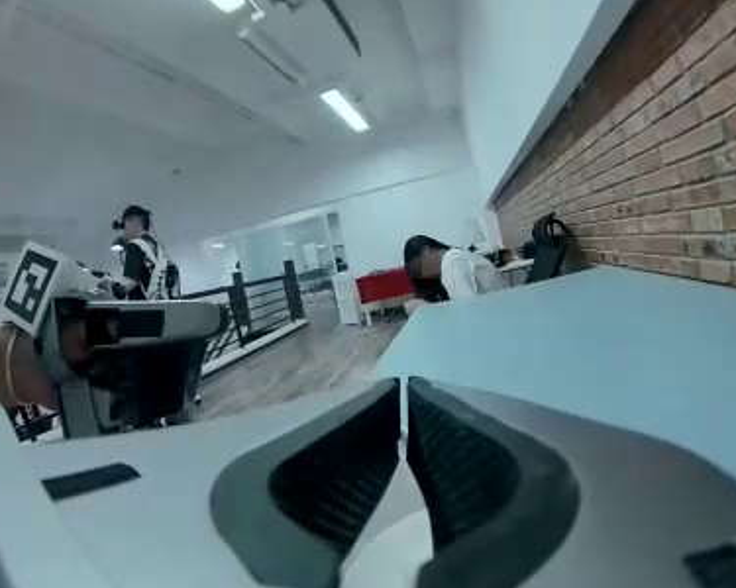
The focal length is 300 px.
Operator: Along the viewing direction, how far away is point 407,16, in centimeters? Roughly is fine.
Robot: 200cm
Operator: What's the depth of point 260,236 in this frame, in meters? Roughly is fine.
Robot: 5.09m
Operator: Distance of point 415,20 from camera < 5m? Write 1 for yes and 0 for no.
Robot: 1
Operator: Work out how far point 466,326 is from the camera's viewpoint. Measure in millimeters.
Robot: 819mm
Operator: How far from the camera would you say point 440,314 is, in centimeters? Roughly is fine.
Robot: 105cm
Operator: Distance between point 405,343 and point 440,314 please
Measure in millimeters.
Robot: 290mm
